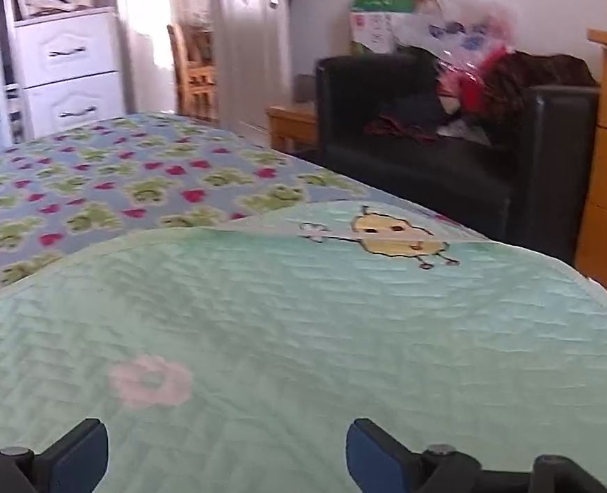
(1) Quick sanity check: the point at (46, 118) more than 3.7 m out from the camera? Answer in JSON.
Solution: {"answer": false}
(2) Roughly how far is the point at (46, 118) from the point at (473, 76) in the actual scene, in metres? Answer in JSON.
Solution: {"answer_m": 1.46}
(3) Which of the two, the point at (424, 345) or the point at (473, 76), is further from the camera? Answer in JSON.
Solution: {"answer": "point at (473, 76)"}
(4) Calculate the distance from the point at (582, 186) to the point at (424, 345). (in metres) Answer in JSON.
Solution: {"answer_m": 0.82}
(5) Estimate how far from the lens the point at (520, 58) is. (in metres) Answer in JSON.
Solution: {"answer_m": 1.22}
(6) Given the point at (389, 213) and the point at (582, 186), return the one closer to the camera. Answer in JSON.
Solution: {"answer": "point at (389, 213)"}
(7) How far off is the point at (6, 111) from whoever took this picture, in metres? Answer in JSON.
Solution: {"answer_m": 1.67}
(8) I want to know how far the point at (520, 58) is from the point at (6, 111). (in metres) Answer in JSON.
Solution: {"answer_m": 1.73}
